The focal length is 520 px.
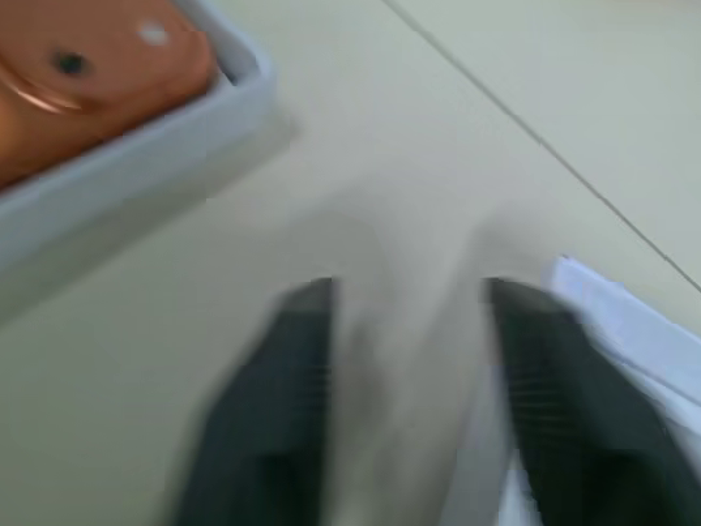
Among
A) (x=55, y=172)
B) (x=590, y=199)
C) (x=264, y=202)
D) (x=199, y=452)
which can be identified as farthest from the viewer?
(x=590, y=199)

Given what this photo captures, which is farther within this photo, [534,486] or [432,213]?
[432,213]

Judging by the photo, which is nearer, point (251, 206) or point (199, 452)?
point (199, 452)

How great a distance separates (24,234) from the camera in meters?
0.10

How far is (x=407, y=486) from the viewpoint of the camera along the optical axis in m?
0.11

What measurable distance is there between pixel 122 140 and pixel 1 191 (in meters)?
0.03

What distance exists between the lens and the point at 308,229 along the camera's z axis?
137 millimetres

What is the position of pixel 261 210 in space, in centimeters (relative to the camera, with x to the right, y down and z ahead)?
(-2.3, -1.4, 13.5)

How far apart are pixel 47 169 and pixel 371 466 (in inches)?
3.58

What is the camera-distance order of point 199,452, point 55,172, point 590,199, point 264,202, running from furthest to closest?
1. point 590,199
2. point 264,202
3. point 55,172
4. point 199,452

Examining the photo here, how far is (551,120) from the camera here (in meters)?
0.20

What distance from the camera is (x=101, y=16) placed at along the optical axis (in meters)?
0.12

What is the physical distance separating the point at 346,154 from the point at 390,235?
0.096ft

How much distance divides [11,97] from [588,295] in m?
0.14

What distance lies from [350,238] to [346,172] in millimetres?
22

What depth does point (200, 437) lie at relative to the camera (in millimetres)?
65

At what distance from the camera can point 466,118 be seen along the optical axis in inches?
7.22

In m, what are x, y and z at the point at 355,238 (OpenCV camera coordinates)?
(0.002, -0.007, 0.140)

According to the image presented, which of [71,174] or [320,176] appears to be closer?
[71,174]

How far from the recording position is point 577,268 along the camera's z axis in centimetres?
12.7

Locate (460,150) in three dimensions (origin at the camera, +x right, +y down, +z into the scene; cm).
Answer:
(3.7, -3.8, 17.3)

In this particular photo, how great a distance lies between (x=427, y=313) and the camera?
0.14 metres

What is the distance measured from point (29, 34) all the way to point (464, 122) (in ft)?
0.43
